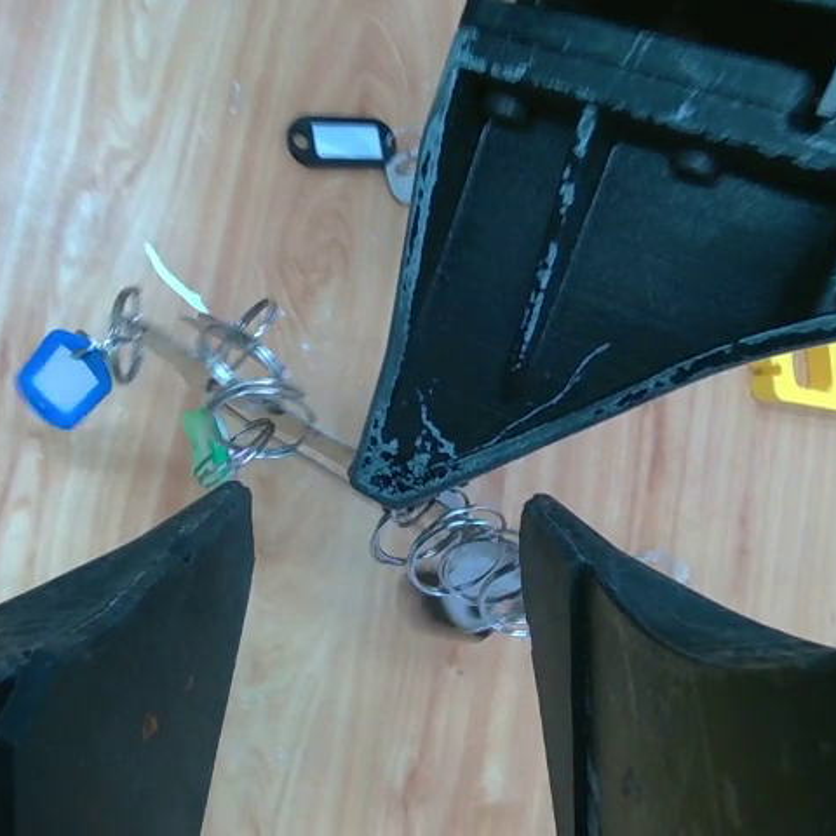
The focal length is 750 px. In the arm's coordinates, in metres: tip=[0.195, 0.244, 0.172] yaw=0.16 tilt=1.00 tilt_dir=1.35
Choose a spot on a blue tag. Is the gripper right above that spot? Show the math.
Blue tag: at (60, 375)
Spot straight below the gripper: (384, 504)
Gap right in the image: about -0.049 m
Gap up in the image: about 0.032 m
Image right, in the arm's axes = (cos(yaw), sin(yaw)) = (cos(0.16), sin(0.16)) = (0.987, 0.159)
Image up, in the arm's axes = (-sin(yaw), cos(yaw)) = (-0.159, 0.987)
Move = gap right * image right + gap up * image up = -0.049 * (0.987, 0.159) + 0.032 * (-0.159, 0.987) = (-0.053, 0.024) m
Target = tip + move = (0.195, 0.244) + (-0.053, 0.024) = (0.142, 0.268) m
Distance to move = sqrt((-0.053)^2 + 0.024^2) = 0.058 m
Lined up (within 0.02 m)? 0.058 >= 0.02, so no
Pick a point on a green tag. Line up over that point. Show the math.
Green tag: at (202, 422)
Spot straight below the gripper: (384, 504)
Gap right in the image: about 0.003 m
Gap up in the image: about 0.017 m
Image right, in the arm's axes = (cos(yaw), sin(yaw)) = (cos(0.16), sin(0.16)) = (0.987, 0.159)
Image up, in the arm's axes = (-sin(yaw), cos(yaw)) = (-0.159, 0.987)
Move = gap right * image right + gap up * image up = 0.003 * (0.987, 0.159) + 0.017 * (-0.159, 0.987) = (0.000, 0.017) m
Target = tip + move = (0.195, 0.244) + (0.000, 0.017) = (0.195, 0.261) m
Distance to move = sqrt(0.000^2 + 0.017^2) = 0.017 m
Lined up to begin with (within 0.02 m)? 0.017 < 0.02, so yes
